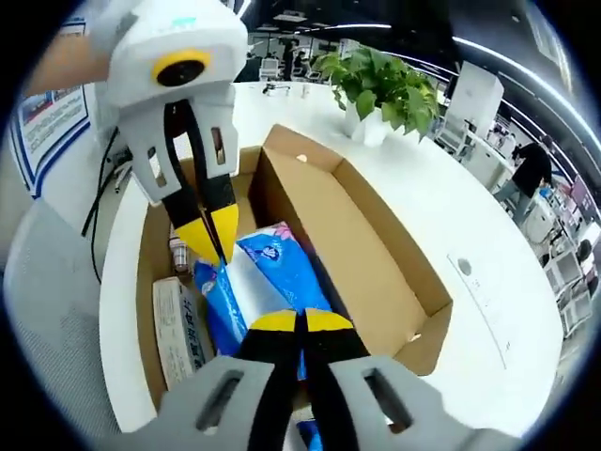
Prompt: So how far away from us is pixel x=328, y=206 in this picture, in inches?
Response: 9.6 in.

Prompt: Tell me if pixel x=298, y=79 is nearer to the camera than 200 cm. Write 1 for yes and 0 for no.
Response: 0

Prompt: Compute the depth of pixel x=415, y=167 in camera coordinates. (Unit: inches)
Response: 19.8 in.

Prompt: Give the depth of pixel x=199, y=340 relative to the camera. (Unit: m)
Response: 0.141 m.

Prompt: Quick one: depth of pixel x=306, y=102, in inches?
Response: 32.1 in.

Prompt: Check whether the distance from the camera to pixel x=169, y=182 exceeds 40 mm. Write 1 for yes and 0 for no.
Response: 1

